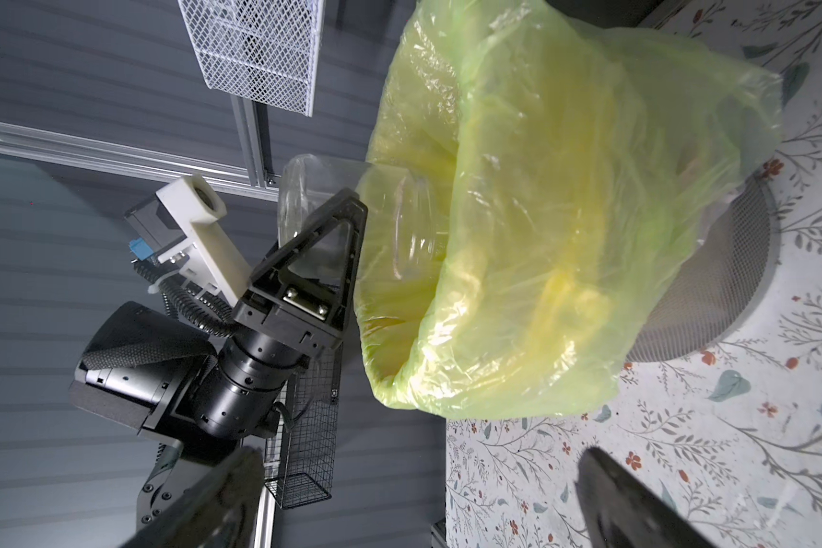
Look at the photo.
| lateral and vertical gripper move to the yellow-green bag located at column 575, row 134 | right 6 cm, up 8 cm |
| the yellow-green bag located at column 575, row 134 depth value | 12 cm |
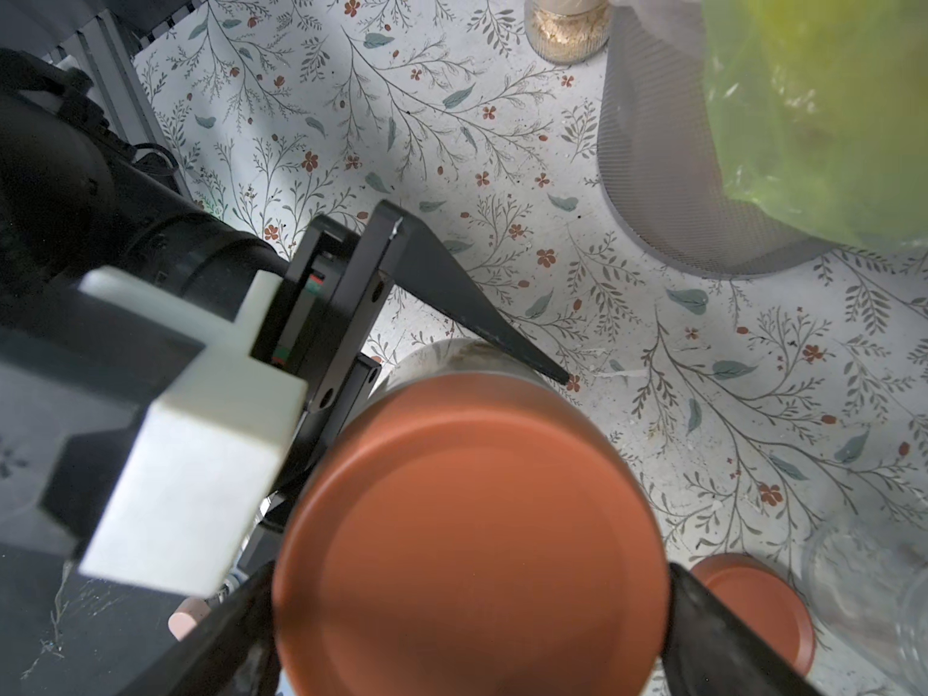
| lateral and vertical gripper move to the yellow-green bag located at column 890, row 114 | right 12 cm, up 9 cm |
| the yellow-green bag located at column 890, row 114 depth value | 12 cm |
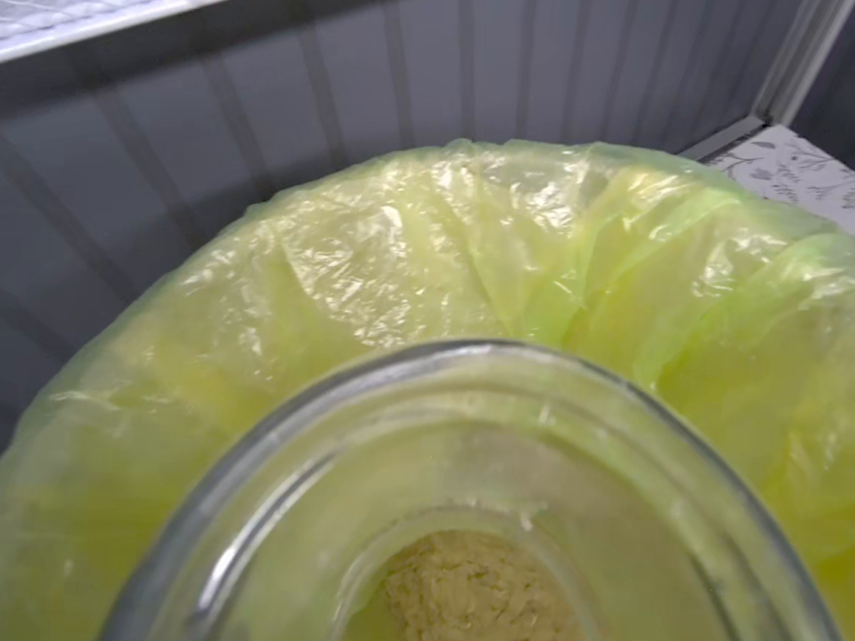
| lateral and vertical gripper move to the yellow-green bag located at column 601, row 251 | right 5 cm, up 1 cm |
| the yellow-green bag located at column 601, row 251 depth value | 20 cm |
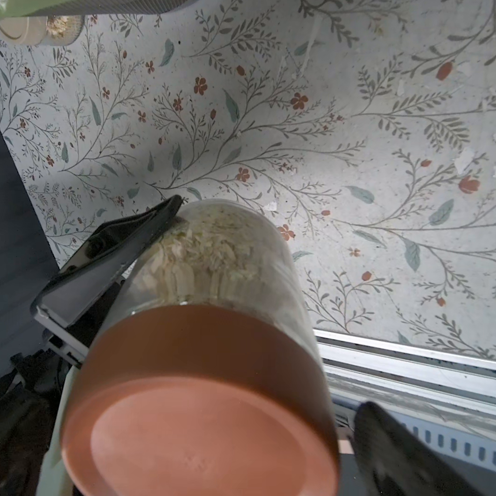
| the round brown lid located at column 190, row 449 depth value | 8 cm |
